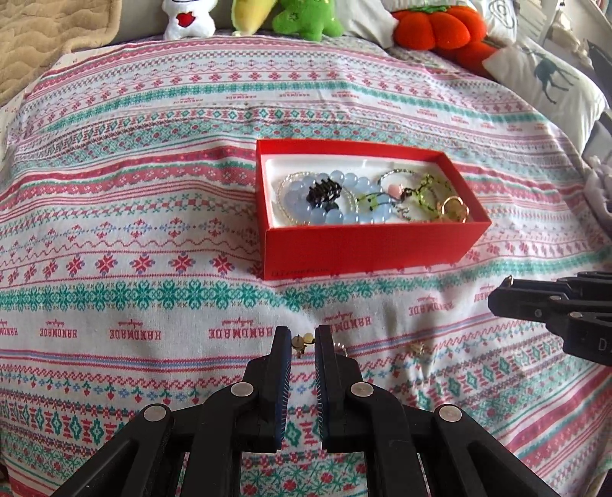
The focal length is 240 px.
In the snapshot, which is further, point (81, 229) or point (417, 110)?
point (417, 110)

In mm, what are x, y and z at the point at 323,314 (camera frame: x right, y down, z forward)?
(12, 40, 195)

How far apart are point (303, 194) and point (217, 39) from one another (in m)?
0.39

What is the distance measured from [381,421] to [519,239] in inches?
12.23

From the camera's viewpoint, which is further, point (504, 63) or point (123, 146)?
point (504, 63)

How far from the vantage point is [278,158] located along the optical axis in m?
0.22

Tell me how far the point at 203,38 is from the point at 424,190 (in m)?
0.45

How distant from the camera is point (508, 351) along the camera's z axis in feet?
0.62

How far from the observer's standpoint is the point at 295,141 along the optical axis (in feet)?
0.70

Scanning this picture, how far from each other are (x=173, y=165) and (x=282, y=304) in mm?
167

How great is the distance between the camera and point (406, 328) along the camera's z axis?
7.58 inches

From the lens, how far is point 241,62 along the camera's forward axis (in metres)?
0.35

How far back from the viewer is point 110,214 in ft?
0.62

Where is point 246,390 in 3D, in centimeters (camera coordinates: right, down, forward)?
(-1.7, 3.8, 7.2)

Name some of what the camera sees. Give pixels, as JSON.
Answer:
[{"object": "small gold-and-pearl earring", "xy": [300, 342]}]

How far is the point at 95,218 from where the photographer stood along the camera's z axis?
0.18 meters

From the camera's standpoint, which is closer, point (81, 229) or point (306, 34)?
point (81, 229)

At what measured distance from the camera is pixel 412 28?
1.882ft
